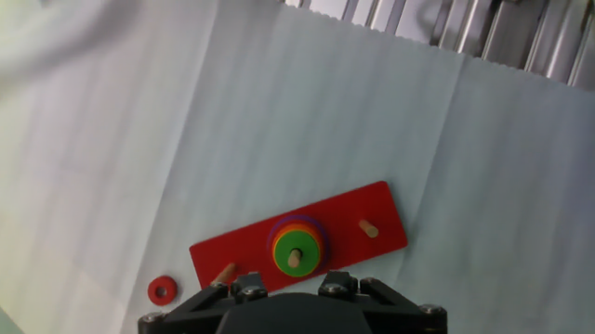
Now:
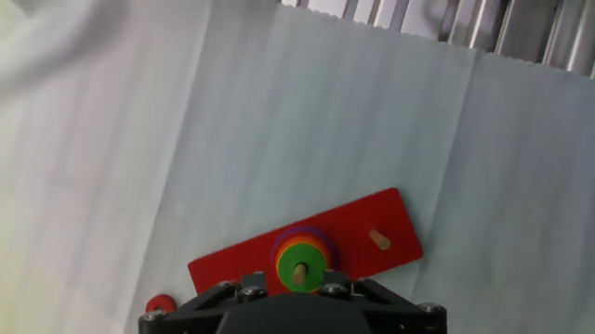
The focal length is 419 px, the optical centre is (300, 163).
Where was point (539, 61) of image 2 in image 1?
[522, 67]
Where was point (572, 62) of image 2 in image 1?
[551, 69]
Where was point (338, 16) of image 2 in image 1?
[338, 18]
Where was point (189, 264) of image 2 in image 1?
[190, 248]
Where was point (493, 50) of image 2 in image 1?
[480, 55]
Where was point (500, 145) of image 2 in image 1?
[483, 144]
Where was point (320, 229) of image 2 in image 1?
[314, 218]
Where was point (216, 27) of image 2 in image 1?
[220, 24]
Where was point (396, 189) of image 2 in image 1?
[385, 182]
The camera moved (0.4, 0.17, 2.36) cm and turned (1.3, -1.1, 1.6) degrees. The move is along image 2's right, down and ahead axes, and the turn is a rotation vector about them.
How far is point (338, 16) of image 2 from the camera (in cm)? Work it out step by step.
In image 1: (338, 18)
Lens distortion: small
With the camera's turn undone = (338, 18) rotated by (-1.3, 1.1, -1.6) degrees = (342, 27)
Disparity in y = 27 - 16 = 11 px
Pixels from centre = 27 - 163 = -136 px
Depth = (focal length * move down - pixels from centre * move ahead) / disparity = (419 * 0.17 - (-136) * 2.36) / 11 = (71.23 - (-320.96)) / 11 = 392.19 / 11 = 35.7 cm
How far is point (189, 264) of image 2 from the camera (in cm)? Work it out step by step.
In image 1: (190, 248)
Lens distortion: small
With the camera's turn undone = (190, 248) rotated by (-1.3, 1.1, -1.6) degrees = (201, 260)
Disparity in x = 201 - 189 = 12 px
Pixels from centre = 201 - 300 = -99 px
Depth = (focal length * move right - pixels from centre * move ahead) / disparity = (419 * 0.4 - (-99) * 2.36) / 12 = (167.6 - (-233.64)) / 12 = 401.24 / 12 = 33.4 cm
